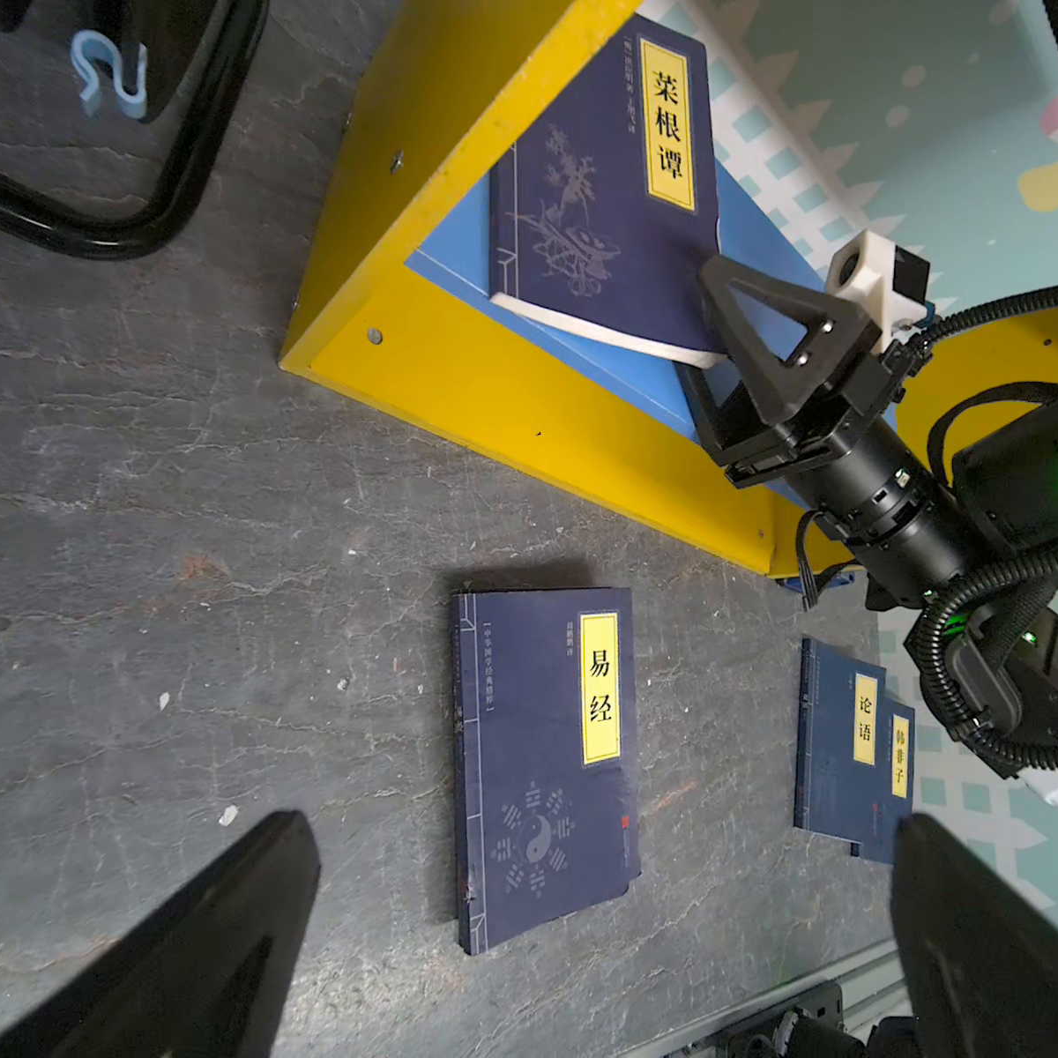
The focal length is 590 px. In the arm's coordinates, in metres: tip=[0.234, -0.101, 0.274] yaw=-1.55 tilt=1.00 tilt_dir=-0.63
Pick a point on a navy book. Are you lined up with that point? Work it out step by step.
Navy book: pixel (601, 184)
Spot straight below the gripper: (212, 740)
Gap right in the picture ≈ 0.086 m
Gap up in the picture ≈ 0.234 m
Picture right, in the arm's axes = (cos(yaw), sin(yaw)) = (cos(-1.55), sin(-1.55)) = (0.021, -1.000)
Picture up, in the arm's axes = (-sin(yaw), cos(yaw)) = (1.000, 0.021)
Move = gap right × picture right + gap up × picture up = 0.086 × (0.021, -1.000) + 0.234 × (1.000, 0.021) = (0.236, -0.081) m
Target = tip + move = (0.234, -0.101) + (0.236, -0.081) = (0.470, -0.182) m
Length of the move = √(0.236² + (-0.081)²) = 0.250 m
Lined up (within 0.02 m)? 0.250 ≥ 0.02, so no
